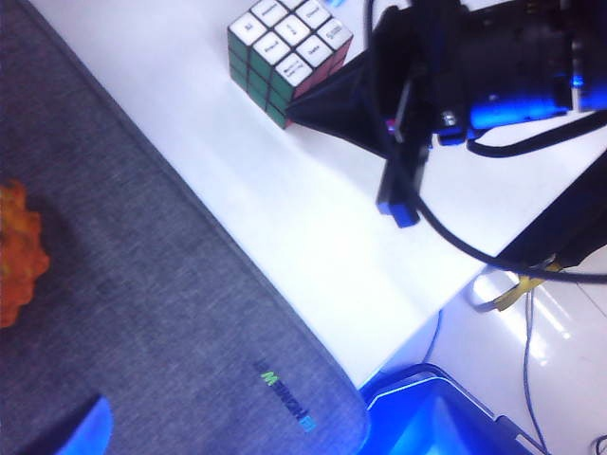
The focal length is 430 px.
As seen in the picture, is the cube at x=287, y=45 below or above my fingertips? The cube at x=287, y=45 appears above the fingertips in the picture.
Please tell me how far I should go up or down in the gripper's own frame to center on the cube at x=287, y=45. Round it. The cube at x=287, y=45 is 5 cm up.
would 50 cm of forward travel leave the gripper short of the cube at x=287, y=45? No.
